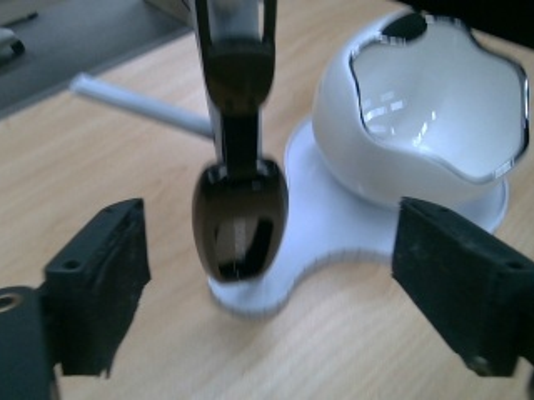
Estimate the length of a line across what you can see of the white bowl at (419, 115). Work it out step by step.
Real size ≈ 13.3 cm
Opposite edges: (314, 109), (526, 109)
Apparent size = 526 - 314 = 212 px
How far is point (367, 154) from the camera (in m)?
0.210
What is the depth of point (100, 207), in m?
0.295
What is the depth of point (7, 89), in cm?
140.5
